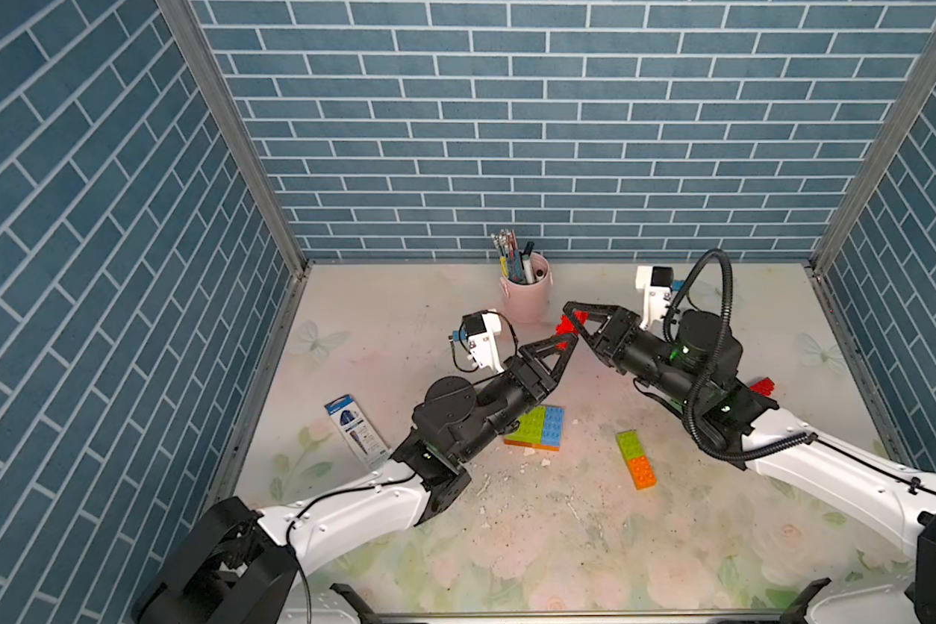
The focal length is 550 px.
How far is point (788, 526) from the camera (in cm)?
87.0
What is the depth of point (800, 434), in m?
0.557
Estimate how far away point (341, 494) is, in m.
0.530
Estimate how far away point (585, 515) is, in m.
0.880
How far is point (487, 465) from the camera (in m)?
0.933
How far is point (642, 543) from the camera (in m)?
0.854
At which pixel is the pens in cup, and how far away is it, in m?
(514, 263), 1.036 m
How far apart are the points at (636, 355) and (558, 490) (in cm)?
34.5
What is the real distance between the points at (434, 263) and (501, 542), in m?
0.659
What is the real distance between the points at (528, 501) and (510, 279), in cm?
40.7
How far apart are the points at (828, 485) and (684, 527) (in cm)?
39.6
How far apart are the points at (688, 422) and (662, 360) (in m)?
0.085
